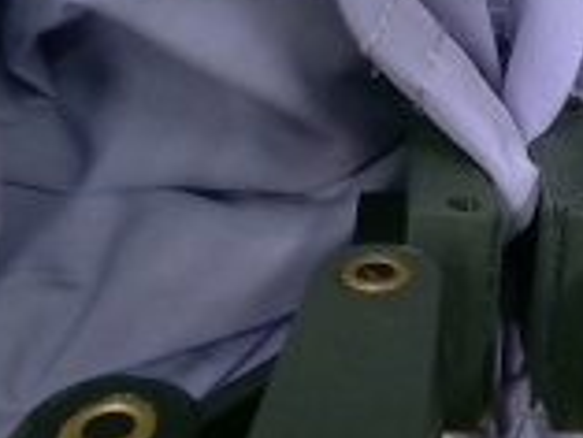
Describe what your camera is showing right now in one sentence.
Dark green gripper parts with brass-coloured rings are in front of crumpled pale lilac cloth, with a narrow fold of it between two green blocky pieces.
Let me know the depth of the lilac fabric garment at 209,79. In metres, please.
0.099 m
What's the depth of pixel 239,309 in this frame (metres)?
0.102 m
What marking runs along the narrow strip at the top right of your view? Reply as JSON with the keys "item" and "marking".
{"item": "narrow strip", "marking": "lines of stitching"}
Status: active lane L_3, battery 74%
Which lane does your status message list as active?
Lane L_3
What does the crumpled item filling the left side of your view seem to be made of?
It seems to be made of soft woven fabric.
